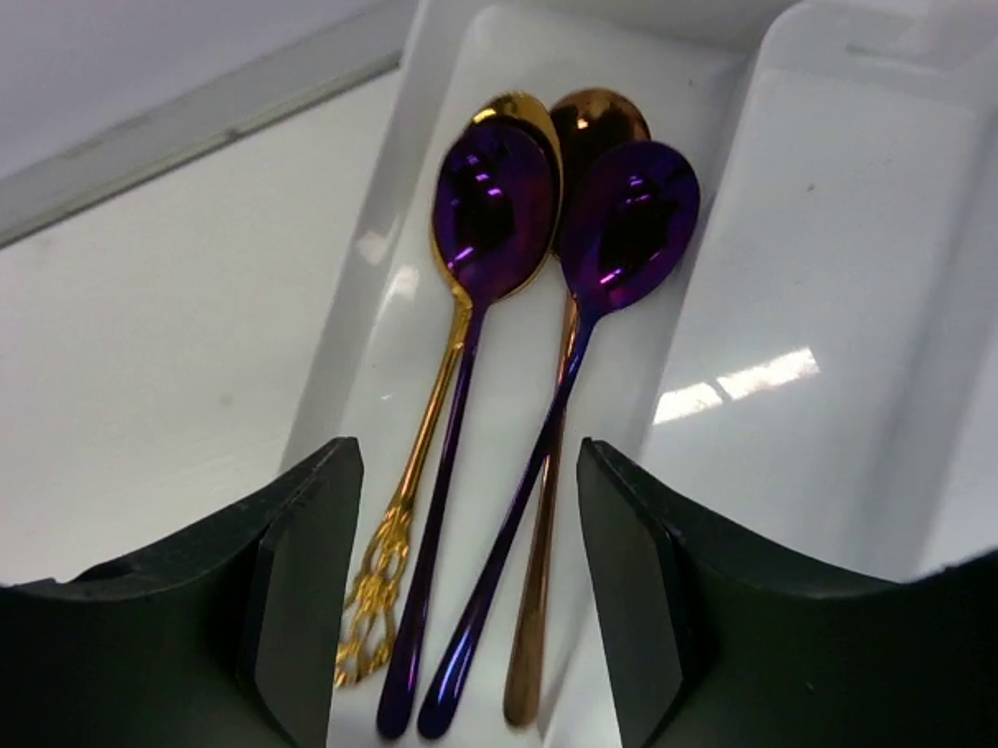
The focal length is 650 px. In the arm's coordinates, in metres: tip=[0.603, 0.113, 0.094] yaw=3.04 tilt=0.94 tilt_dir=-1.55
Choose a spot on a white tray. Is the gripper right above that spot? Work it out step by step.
White tray: at (824, 386)
Going straight down, the gripper lands at: (503, 440)
Gap right in the picture ≈ 0.101 m
Gap up in the picture ≈ 0.017 m
Picture right, in the arm's axes = (cos(yaw), sin(yaw)) = (cos(3.04), sin(3.04)) = (-0.995, 0.101)
Picture up, in the arm's axes = (-sin(yaw), cos(yaw)) = (-0.101, -0.995)
Move = gap right × picture right + gap up × picture up = 0.101 × (-0.995, 0.101) + 0.017 × (-0.101, -0.995) = (-0.102, -0.007) m
Target = tip + move = (0.603, 0.113) + (-0.102, -0.007) = (0.501, 0.106) m
Distance to move = √((-0.102)² + (-0.007)²) = 0.102 m
Lined up (within 0.02 m)? 0.102 ≥ 0.02, so no
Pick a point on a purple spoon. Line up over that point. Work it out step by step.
Purple spoon: at (638, 191)
Going straight down, the gripper lands at: (503, 440)
Gap right in the picture ≈ 0.044 m
Gap up in the picture ≈ 0.075 m
Picture right, in the arm's axes = (cos(yaw), sin(yaw)) = (cos(3.04), sin(3.04)) = (-0.995, 0.101)
Picture up, in the arm's axes = (-sin(yaw), cos(yaw)) = (-0.101, -0.995)
Move = gap right × picture right + gap up × picture up = 0.044 × (-0.995, 0.101) + 0.075 × (-0.101, -0.995) = (-0.051, -0.070) m
Target = tip + move = (0.603, 0.113) + (-0.051, -0.070) = (0.552, 0.043) m
Distance to move = √((-0.051)² + (-0.070)²) = 0.087 m
Lined up before the move (within 0.02 m)? 0.087 ≥ 0.02, so no
